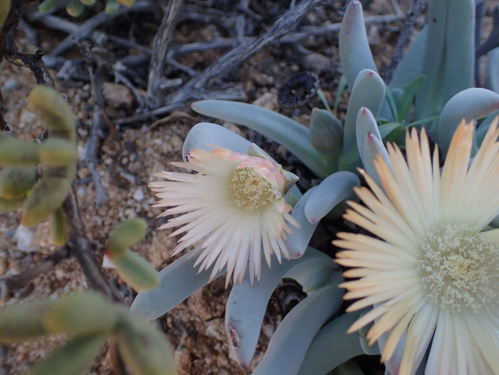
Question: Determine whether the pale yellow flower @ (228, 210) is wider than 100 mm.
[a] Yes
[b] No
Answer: [b]

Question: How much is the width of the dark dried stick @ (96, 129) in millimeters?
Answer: 5 mm.

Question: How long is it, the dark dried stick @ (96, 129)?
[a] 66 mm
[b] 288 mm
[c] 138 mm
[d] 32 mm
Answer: [a]

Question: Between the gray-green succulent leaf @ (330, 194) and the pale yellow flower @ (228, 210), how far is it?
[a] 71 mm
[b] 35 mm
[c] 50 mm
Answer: [b]

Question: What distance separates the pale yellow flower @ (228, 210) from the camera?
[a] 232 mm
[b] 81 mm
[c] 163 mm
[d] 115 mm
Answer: [c]

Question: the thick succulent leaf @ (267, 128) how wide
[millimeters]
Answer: 11 mm.

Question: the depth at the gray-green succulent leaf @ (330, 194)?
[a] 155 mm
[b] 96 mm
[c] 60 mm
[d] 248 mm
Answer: [a]

